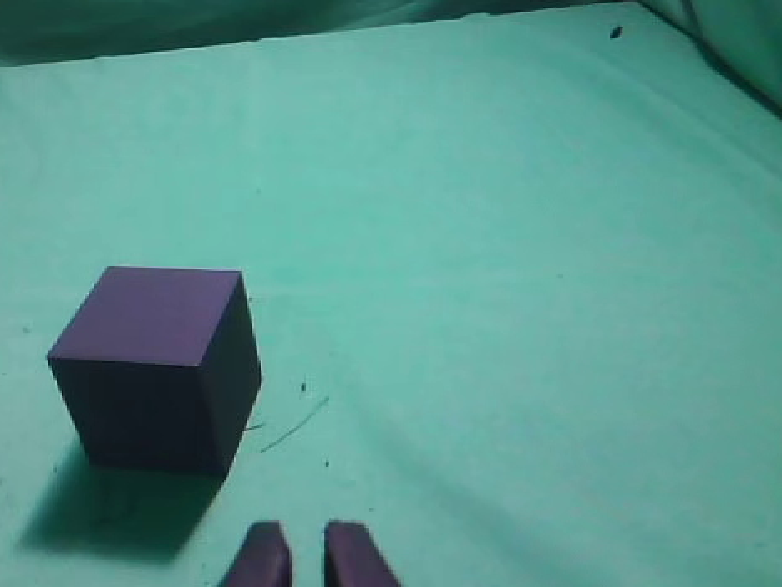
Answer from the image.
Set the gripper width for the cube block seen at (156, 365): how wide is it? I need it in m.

around 0.08 metres

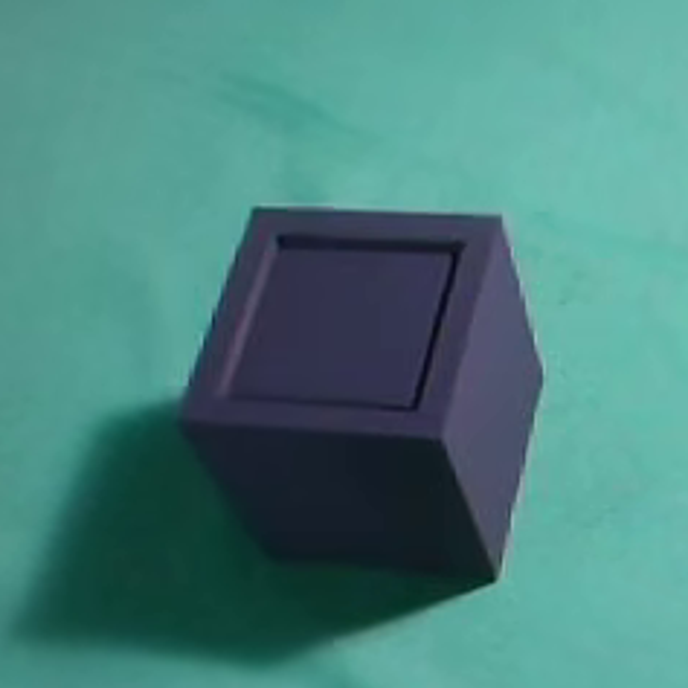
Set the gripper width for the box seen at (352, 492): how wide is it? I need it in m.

around 0.11 metres

